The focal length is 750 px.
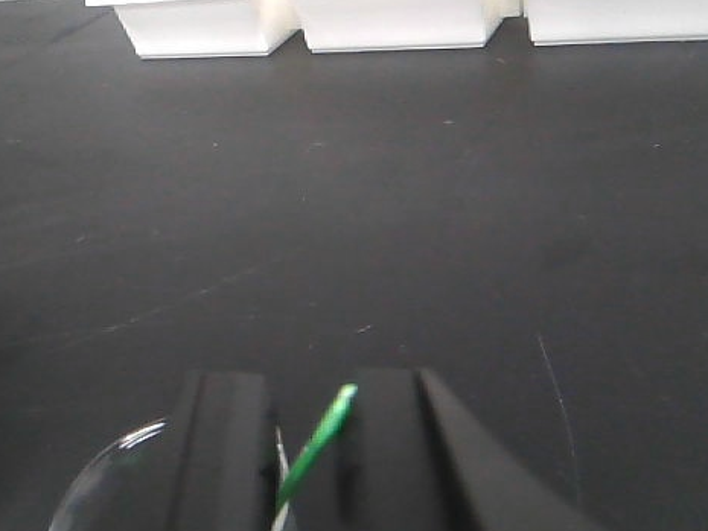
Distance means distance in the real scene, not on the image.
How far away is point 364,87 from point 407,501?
1.288 feet

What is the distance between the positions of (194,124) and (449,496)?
411 mm

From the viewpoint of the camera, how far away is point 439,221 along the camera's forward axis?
32.5 cm

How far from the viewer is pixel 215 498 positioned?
0.280ft

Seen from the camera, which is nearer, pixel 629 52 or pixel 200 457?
pixel 200 457

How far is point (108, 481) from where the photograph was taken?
193 millimetres

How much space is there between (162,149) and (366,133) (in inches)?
5.03

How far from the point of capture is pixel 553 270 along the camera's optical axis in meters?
0.28

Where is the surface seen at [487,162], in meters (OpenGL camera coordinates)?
(0.063, 0.049, -0.357)

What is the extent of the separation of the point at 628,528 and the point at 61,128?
0.44 metres

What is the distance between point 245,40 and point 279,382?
352 millimetres

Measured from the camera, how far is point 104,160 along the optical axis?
0.45m

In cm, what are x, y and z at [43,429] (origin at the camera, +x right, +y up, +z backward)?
(-11.0, -5.8, -26.6)

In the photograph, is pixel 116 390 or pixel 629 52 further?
pixel 629 52

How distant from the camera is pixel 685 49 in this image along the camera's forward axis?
41.2 cm

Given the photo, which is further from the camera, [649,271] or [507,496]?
[649,271]

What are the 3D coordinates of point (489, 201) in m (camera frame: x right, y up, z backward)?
(0.059, 0.028, -0.330)

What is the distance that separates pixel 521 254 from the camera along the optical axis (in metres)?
0.29

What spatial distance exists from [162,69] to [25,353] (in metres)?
0.33

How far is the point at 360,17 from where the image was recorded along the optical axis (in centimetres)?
49.1

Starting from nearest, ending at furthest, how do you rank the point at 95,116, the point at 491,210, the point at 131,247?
the point at 491,210, the point at 131,247, the point at 95,116

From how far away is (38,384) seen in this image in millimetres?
287

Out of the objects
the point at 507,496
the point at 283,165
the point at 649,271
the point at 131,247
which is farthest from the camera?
the point at 283,165
